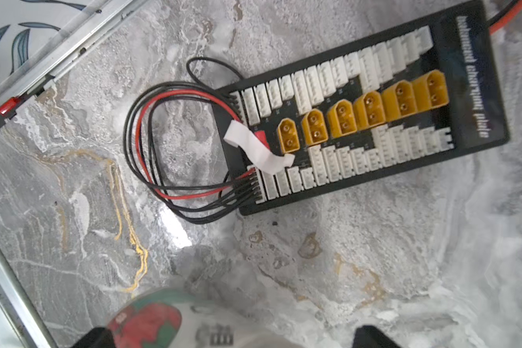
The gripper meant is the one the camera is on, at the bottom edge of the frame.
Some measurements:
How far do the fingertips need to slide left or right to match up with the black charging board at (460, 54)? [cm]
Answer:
10.9 centimetres right.
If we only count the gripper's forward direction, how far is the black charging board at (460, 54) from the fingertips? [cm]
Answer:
7.8 centimetres.
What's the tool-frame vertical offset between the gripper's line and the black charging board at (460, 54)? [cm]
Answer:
8.7 centimetres up.
